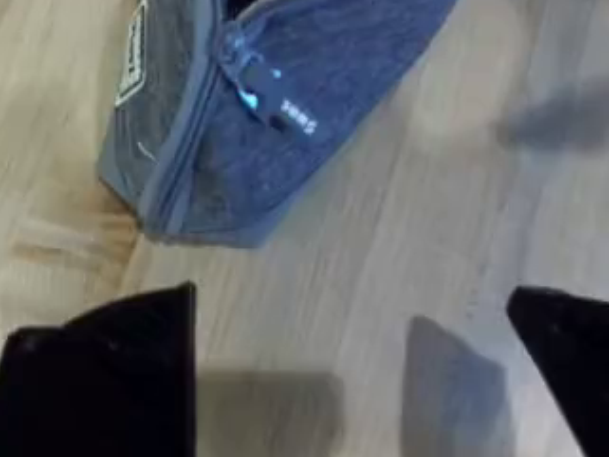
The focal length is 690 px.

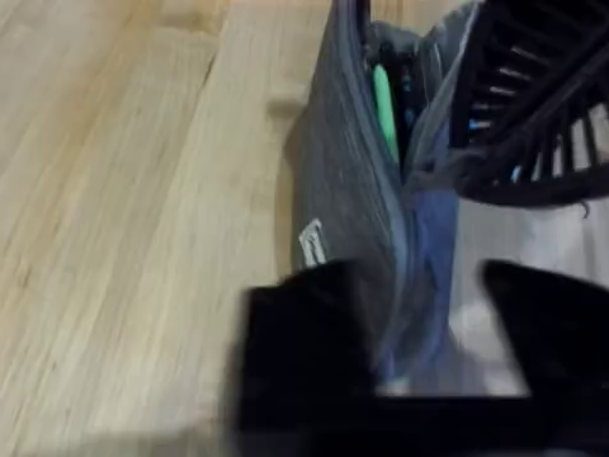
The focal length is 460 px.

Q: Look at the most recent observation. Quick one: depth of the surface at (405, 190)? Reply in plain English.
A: The surface at (405, 190) sits 20.2 cm from the camera.
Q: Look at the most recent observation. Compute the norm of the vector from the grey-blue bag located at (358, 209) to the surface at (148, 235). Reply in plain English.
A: The distance of the grey-blue bag located at (358, 209) from the surface at (148, 235) is about 12.5 cm.
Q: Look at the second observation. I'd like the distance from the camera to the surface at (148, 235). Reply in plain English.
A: The range from the camera to the surface at (148, 235) is 26.3 cm.
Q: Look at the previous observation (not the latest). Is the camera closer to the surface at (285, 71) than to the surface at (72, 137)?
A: yes
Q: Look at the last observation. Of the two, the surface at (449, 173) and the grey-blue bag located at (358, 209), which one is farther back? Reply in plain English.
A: From the camera's viewpoint, the farther of the surface at (449, 173) and the grey-blue bag located at (358, 209) is the grey-blue bag located at (358, 209).
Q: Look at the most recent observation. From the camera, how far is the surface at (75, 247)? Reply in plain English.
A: The estimated depth of the surface at (75, 247) from the camera is 25.3 cm.
